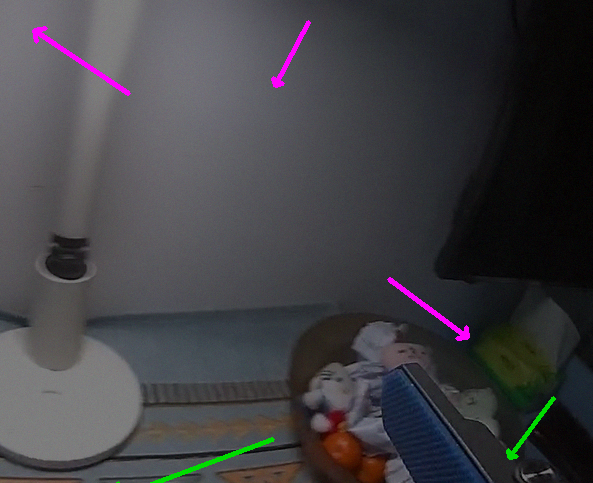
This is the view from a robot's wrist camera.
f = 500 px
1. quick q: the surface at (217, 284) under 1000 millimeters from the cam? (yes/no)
yes
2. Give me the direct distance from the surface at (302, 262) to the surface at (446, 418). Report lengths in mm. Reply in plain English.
The distance separating the surface at (302, 262) and the surface at (446, 418) is roughly 478 millimeters.
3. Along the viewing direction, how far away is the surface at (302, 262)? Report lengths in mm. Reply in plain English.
From the viewpoint of this photo, the surface at (302, 262) is 574 millimeters away.
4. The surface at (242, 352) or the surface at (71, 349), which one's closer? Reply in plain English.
The nearer to the camera, of the surface at (71, 349) and the surface at (242, 352), is the surface at (71, 349).
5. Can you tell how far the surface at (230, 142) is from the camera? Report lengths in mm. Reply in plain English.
The z-distance from the camera to the surface at (230, 142) is 457 millimeters.
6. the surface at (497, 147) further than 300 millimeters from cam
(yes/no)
yes
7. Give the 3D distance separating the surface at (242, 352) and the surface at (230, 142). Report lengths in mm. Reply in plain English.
The vector from the surface at (242, 352) to the surface at (230, 142) has a length of 239 millimeters.
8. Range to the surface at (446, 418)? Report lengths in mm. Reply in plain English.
The surface at (446, 418) has a depth from the camera of 96 millimeters.
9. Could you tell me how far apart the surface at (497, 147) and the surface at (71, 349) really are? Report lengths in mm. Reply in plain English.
The 3D distance between the surface at (497, 147) and the surface at (71, 349) comes to 448 millimeters.
